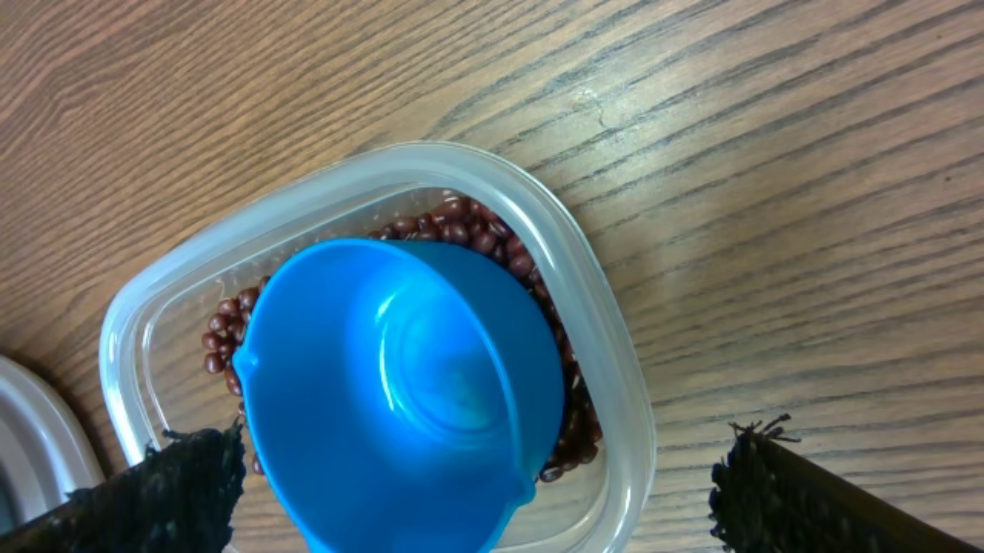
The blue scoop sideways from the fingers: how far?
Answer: Left: 0.03 m
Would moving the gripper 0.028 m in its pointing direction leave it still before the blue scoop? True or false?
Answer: True
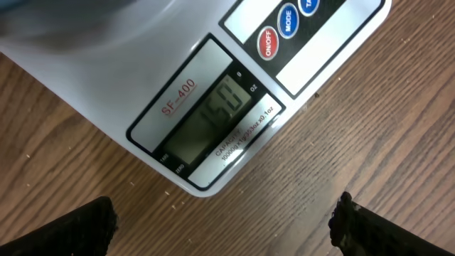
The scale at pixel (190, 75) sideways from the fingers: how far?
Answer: Left: 0.02 m
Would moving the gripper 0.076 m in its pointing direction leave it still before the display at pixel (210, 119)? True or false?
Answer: False
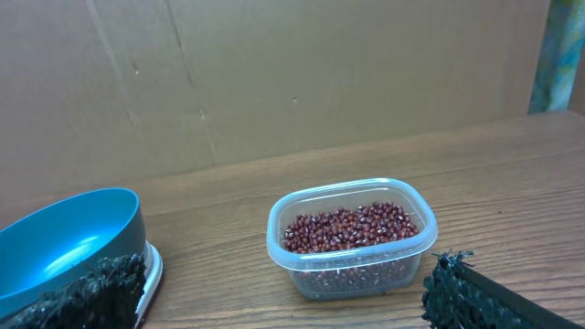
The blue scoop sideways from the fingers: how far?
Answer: Left: 0.27 m
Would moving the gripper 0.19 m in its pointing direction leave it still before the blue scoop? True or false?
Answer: True
